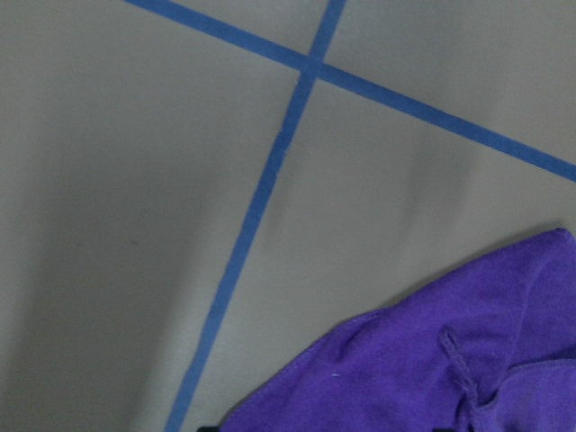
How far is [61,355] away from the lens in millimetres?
257

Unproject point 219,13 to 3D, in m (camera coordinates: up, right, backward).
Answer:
(0.119, -0.042, -0.247)

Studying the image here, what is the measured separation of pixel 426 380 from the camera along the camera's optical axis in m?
0.275

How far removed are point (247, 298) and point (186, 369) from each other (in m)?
0.060

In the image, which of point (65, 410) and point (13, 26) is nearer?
point (13, 26)

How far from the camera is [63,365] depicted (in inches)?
10.13

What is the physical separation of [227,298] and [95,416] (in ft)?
0.366

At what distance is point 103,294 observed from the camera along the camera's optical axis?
0.839 ft

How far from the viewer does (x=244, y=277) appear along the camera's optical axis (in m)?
0.261

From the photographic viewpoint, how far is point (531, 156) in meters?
0.267

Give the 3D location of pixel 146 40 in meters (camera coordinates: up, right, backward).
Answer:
(0.103, -0.084, -0.245)

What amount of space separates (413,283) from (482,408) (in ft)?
0.299

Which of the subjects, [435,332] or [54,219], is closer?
[54,219]

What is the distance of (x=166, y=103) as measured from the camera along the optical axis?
0.249 meters

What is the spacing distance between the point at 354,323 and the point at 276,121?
137mm

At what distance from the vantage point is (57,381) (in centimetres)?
25.8

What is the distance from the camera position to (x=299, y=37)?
0.251 metres

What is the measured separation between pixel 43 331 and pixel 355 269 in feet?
0.647

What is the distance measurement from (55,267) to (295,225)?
0.148 m

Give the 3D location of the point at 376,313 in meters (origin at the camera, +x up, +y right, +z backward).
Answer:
(-0.064, 0.056, -0.269)
